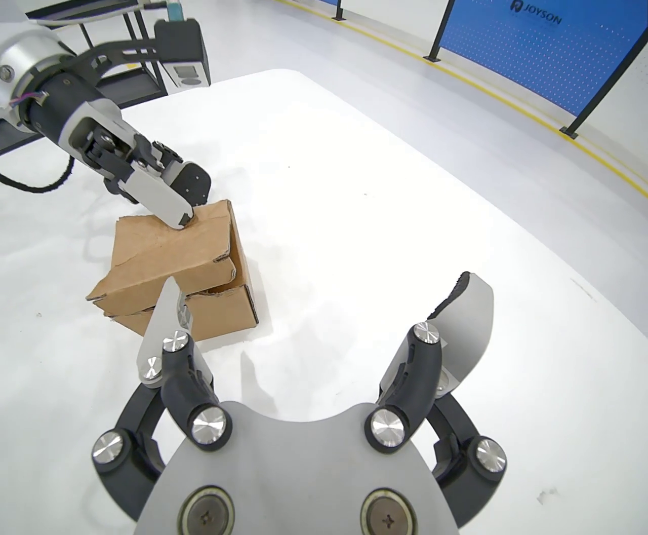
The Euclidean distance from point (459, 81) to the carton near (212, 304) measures 113 in.
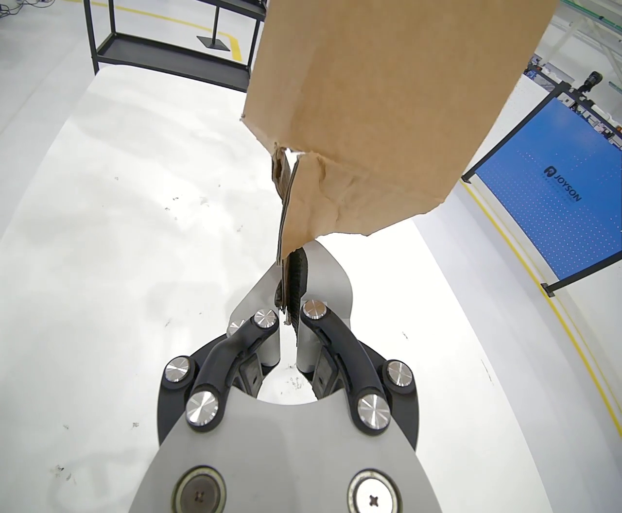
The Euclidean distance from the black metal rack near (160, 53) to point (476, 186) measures 120 in.
